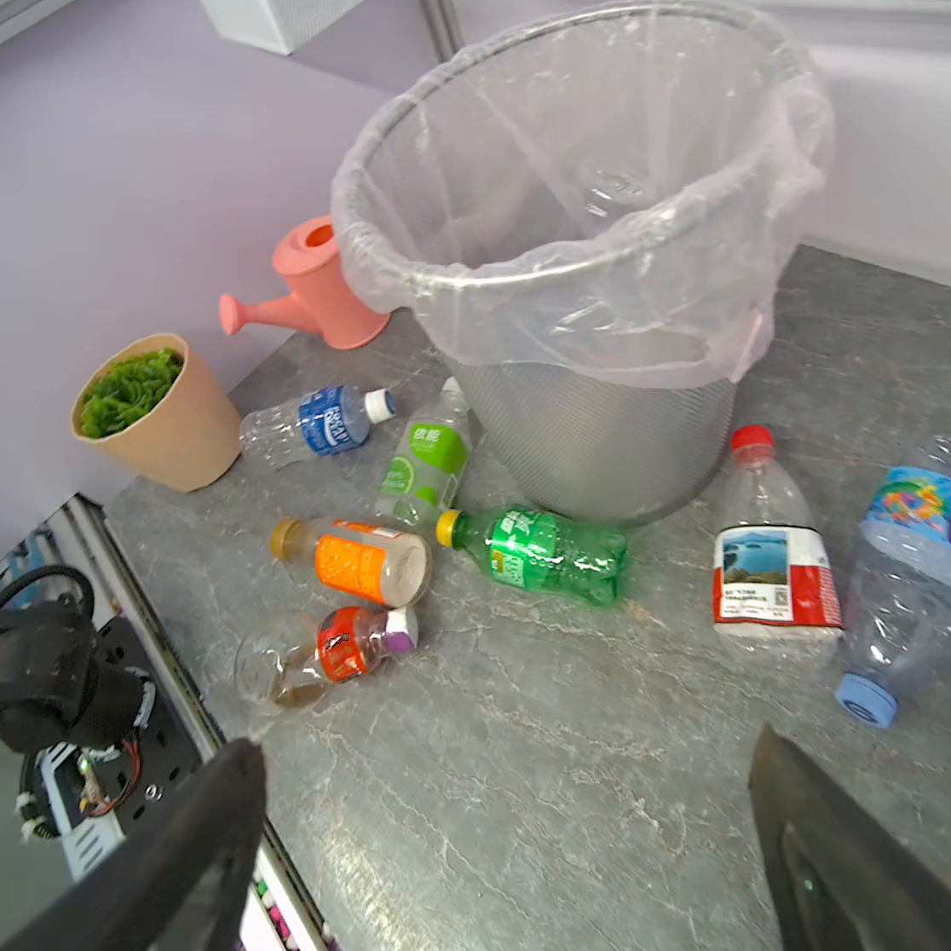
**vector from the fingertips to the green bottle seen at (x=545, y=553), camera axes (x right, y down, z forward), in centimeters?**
(3.3, 2.3, 34.0)

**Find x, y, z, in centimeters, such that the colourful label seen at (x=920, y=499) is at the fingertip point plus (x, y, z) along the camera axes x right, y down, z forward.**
(28.4, -1.8, 29.4)

